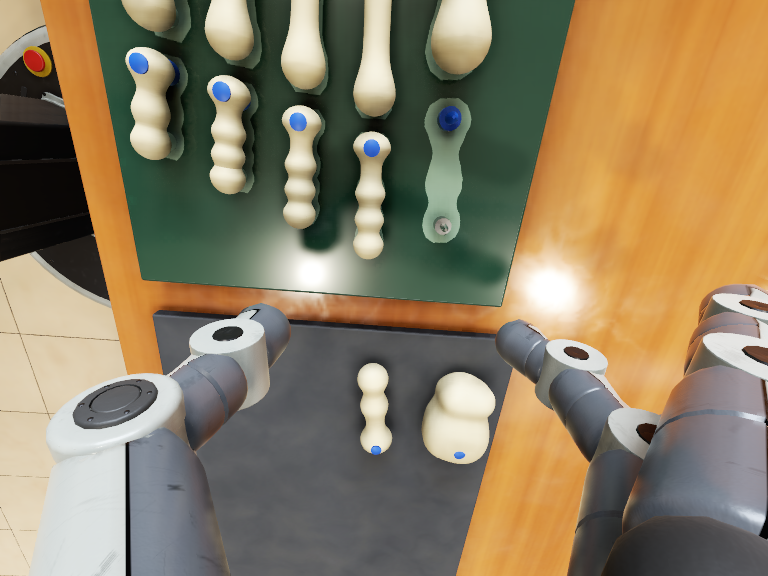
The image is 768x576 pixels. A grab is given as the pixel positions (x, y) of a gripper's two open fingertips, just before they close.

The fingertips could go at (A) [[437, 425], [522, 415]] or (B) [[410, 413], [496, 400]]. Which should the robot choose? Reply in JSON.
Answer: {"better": "B", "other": "finger_hits_object"}

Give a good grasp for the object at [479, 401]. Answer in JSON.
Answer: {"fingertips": [[412, 402], [497, 413]]}

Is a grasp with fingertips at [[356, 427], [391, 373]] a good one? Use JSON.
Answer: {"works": false, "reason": "too_narrow"}

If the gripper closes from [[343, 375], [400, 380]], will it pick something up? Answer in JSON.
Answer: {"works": true}

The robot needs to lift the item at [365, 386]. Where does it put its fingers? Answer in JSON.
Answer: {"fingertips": [[348, 402], [400, 400]]}

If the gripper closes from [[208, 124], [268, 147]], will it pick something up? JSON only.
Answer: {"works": true}

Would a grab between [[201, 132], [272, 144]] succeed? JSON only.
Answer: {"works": true}

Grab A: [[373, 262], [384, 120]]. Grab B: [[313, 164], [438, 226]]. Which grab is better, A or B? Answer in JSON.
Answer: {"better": "A", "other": "blocked"}

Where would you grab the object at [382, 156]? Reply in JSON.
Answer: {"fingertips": [[336, 195], [402, 196]]}

